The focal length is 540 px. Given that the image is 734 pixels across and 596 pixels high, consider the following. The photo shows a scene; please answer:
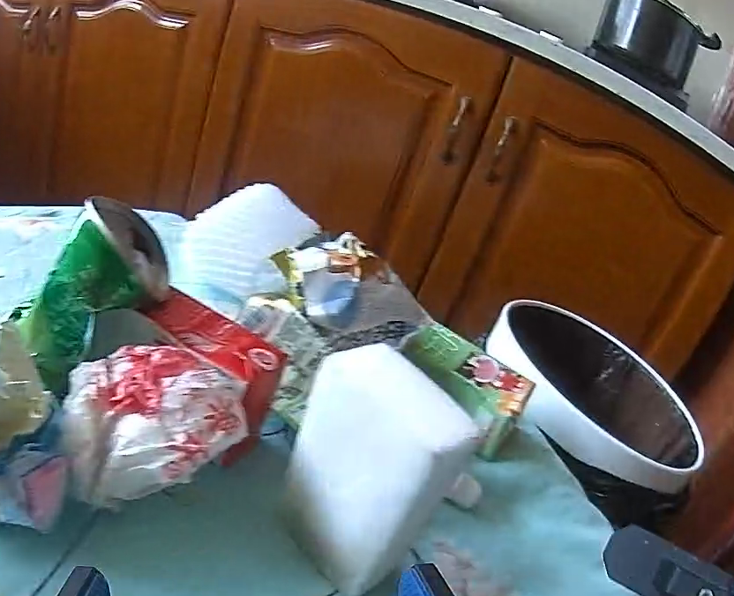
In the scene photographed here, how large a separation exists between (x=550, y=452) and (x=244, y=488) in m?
0.212

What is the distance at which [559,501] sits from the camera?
1.023 feet

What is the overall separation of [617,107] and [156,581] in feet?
2.508

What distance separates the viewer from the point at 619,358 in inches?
19.39

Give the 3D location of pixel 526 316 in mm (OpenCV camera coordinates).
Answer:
(151, 12, 514)

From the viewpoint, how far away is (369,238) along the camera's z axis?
860 mm

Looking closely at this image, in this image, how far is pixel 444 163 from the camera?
2.590 feet

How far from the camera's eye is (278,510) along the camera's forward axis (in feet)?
0.742

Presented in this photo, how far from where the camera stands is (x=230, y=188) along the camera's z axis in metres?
0.921

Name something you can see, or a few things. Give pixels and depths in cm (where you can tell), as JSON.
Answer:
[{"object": "pot", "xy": [647, 21]}, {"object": "green-and-red box", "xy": [476, 383], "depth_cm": 29.3}, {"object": "green tube can", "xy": [93, 281], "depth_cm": 20.3}, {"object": "red carton", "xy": [220, 353]}, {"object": "white foam block", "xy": [372, 450], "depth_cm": 18.1}, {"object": "crumpled red-and-white bag", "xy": [156, 423]}]

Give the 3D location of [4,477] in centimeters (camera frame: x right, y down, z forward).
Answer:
(-11.8, 5.5, 14.7)

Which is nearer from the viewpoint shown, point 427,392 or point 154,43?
point 427,392

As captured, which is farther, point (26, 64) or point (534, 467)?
point (26, 64)

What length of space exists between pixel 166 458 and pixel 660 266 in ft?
2.396

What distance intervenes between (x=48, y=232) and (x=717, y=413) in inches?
34.18

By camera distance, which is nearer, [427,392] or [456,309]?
[427,392]

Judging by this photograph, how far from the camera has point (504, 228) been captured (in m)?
0.782

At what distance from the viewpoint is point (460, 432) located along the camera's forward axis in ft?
0.566
